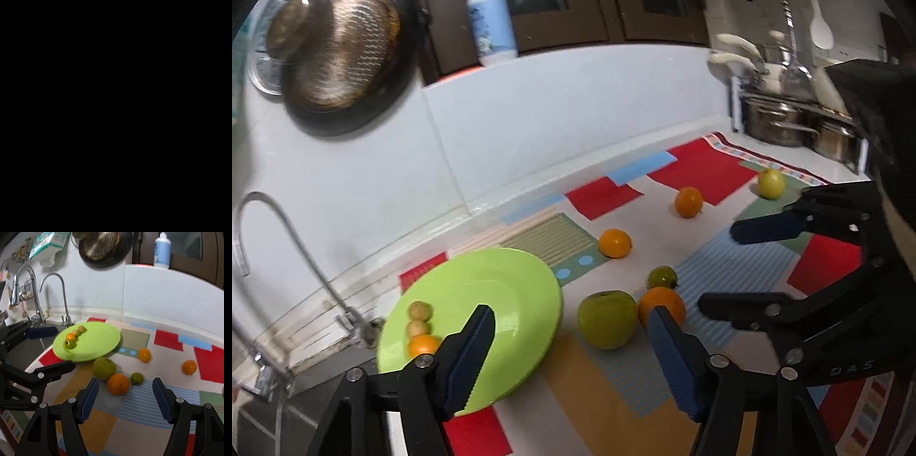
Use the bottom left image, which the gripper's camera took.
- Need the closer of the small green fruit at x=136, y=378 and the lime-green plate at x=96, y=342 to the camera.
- The small green fruit
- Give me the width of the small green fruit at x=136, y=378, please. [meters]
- About 0.029 meters
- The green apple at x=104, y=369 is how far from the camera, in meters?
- About 0.196 meters
